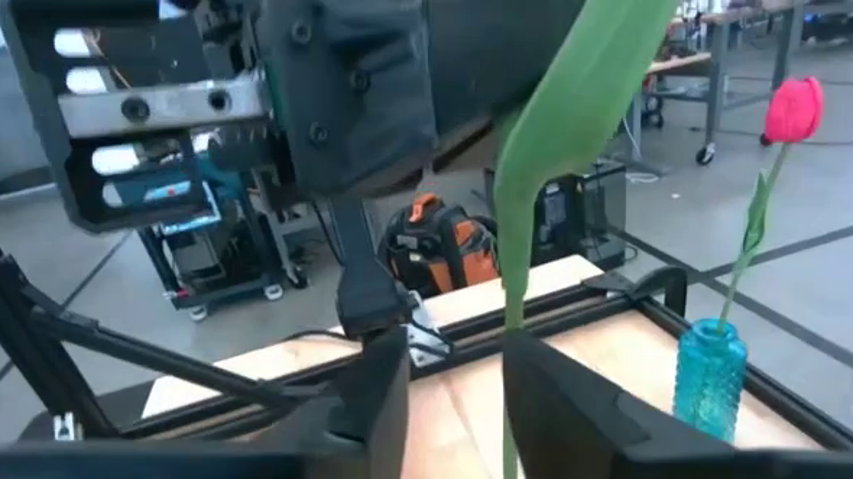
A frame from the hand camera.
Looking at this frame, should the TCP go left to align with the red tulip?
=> No.
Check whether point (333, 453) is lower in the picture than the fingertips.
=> Yes.
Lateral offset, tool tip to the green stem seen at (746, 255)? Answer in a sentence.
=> Centering the tool tip on the green stem seen at (746, 255) calls for a sideways translation of 265 mm to the right.
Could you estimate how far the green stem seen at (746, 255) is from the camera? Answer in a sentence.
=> Measured from the camera, the green stem seen at (746, 255) is 384 mm away.
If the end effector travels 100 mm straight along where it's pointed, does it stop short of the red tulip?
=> Yes.
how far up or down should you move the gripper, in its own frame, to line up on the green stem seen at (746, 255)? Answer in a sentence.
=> For the arm to point straight at the green stem seen at (746, 255), its up/down shift in gripper coordinates is 73 mm down.
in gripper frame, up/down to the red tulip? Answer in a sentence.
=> The vertical component of the red tulip's offset from the gripper axis, in the wrist image, is 47 mm up.
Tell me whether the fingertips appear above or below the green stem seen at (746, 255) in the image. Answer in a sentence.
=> The fingertips appear below the green stem seen at (746, 255) in the image.
